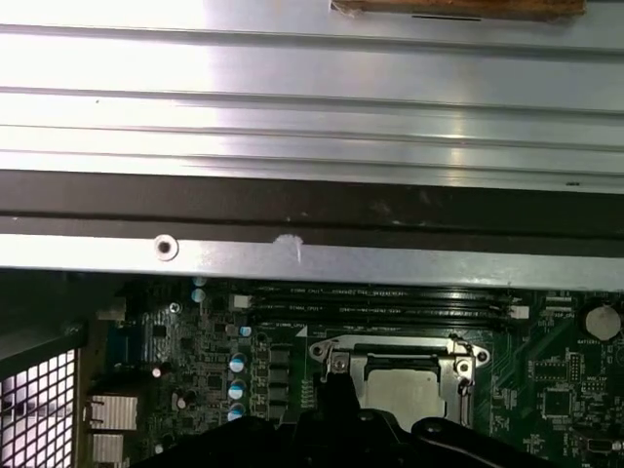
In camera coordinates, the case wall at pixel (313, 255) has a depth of 71 mm.
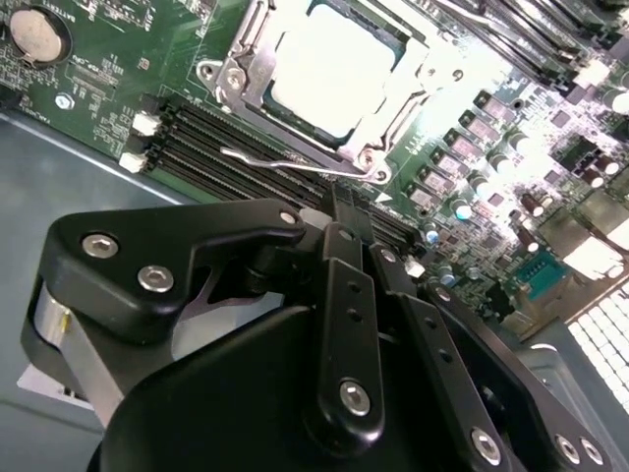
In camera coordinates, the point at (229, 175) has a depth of 195 mm.
